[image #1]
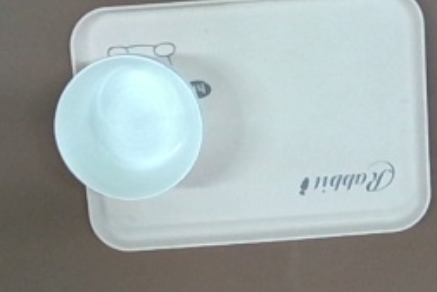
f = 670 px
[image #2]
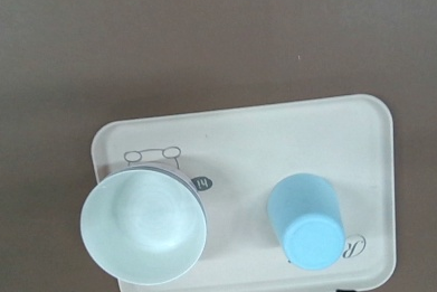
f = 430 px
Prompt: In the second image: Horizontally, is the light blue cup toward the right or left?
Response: right

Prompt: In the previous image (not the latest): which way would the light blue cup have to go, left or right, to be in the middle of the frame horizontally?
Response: right

